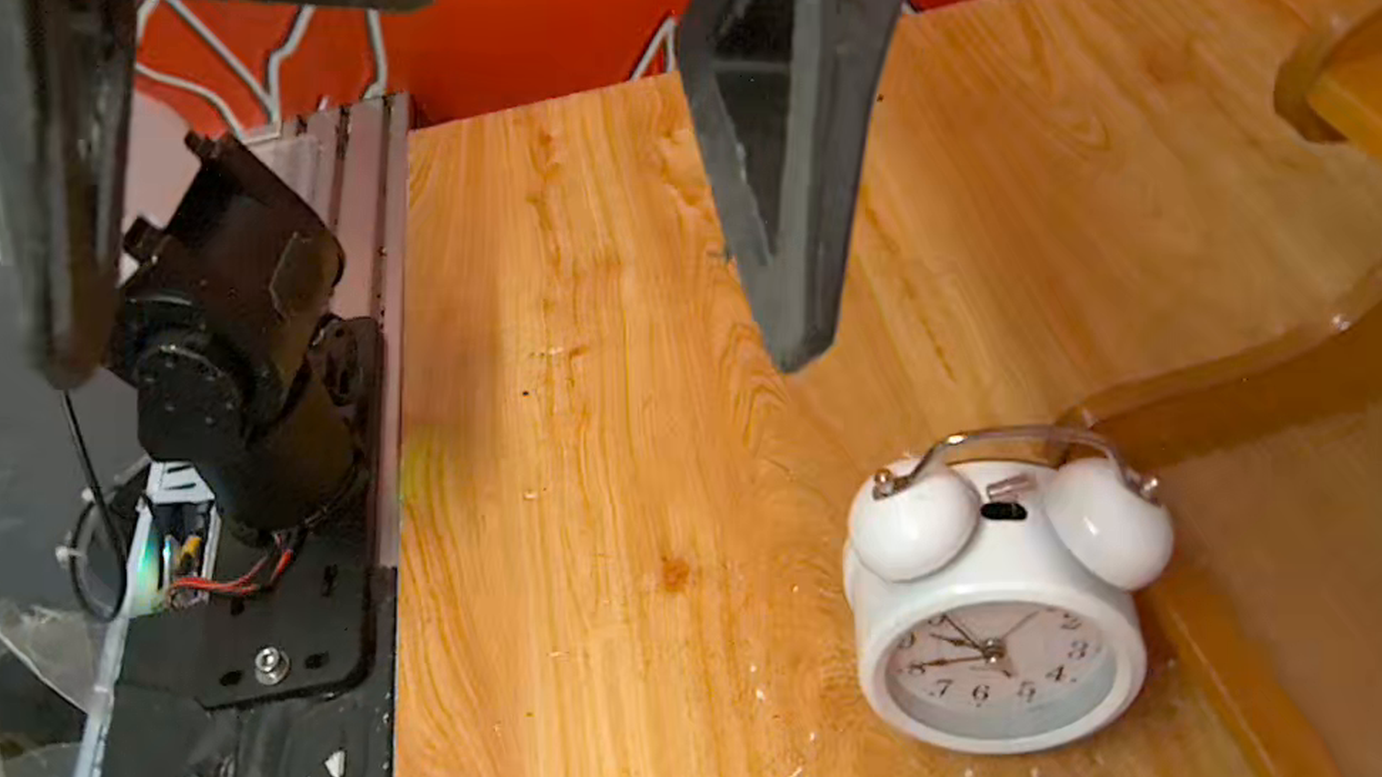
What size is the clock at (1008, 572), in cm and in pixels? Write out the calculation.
Real size ~ 9.9 cm
Edge pixels: (1008, 429), (1008, 752)
Size in the image = 752 - 429 = 323 px
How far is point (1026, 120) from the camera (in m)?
0.520
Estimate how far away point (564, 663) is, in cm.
37.2
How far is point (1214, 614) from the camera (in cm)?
31.8
